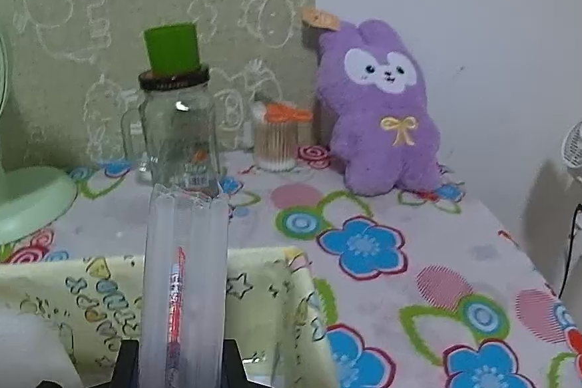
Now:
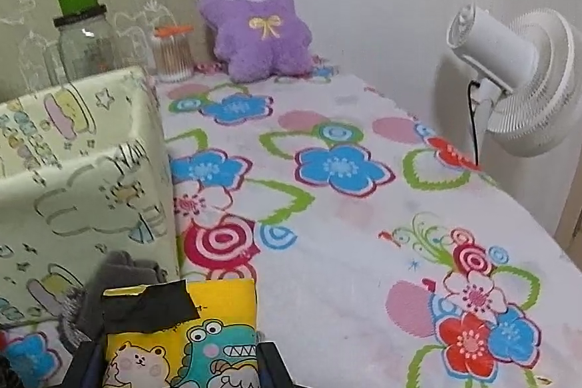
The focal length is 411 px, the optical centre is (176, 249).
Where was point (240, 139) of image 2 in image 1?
[375, 312]
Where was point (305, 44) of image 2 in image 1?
[435, 153]
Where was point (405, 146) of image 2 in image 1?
[549, 348]
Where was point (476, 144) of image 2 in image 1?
[567, 271]
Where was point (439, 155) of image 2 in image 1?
[578, 364]
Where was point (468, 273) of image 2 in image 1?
out of view
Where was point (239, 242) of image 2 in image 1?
out of view
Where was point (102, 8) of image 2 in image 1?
[204, 75]
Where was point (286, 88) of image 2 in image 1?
[414, 216]
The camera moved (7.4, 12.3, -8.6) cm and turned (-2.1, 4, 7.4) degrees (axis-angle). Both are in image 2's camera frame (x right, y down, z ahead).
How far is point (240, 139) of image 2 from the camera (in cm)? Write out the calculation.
In image 1: (375, 312)
Lens distortion: too large to triangulate
Estimated depth ≈ 37.8 cm
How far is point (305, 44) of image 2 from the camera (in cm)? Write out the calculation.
In image 1: (435, 153)
Lens distortion: too large to triangulate
Estimated depth ≈ 49.6 cm
